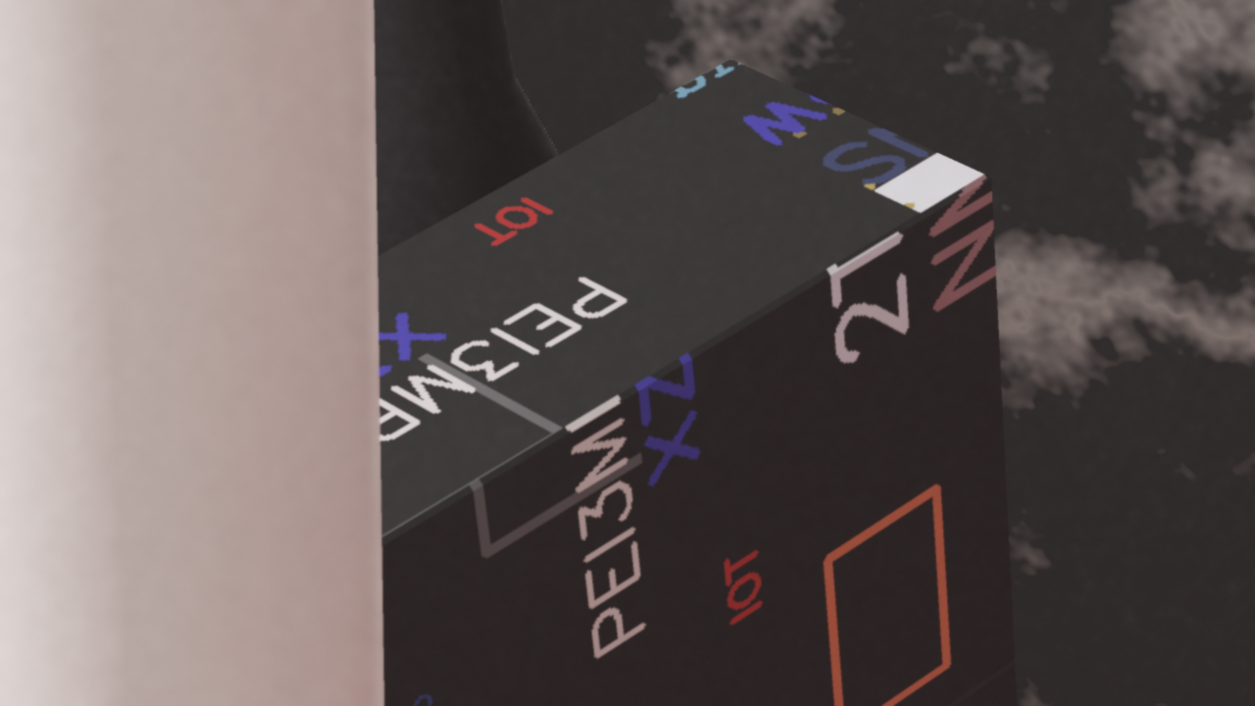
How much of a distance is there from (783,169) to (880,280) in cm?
2.8

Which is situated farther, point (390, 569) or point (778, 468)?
point (778, 468)

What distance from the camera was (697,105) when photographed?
0.734m

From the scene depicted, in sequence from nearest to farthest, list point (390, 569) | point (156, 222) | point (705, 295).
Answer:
point (156, 222)
point (390, 569)
point (705, 295)

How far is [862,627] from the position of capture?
2.392 ft

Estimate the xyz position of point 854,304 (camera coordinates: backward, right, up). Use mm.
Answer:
(-697, 35, 7)

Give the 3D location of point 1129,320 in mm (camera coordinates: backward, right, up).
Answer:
(-1263, 140, 9)

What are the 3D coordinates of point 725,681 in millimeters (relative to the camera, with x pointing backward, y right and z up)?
(-709, 15, -52)

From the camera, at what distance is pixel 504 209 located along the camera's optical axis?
28.06 inches

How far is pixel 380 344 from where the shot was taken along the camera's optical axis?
68.4cm

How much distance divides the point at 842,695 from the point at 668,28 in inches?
22.05

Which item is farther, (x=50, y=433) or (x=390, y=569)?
(x=390, y=569)

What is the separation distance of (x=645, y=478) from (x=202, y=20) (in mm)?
232

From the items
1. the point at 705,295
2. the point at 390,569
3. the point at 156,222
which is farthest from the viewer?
the point at 705,295

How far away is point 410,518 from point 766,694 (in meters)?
0.095

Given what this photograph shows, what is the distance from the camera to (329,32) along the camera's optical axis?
1.534 ft

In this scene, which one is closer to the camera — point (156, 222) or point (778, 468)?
point (156, 222)

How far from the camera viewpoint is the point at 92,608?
1.586ft

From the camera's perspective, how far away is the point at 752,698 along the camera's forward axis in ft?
2.348

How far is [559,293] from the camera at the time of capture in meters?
0.691

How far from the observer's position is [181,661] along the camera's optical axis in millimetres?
487

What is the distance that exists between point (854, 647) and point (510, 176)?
13.5 centimetres

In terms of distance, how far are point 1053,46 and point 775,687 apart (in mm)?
530
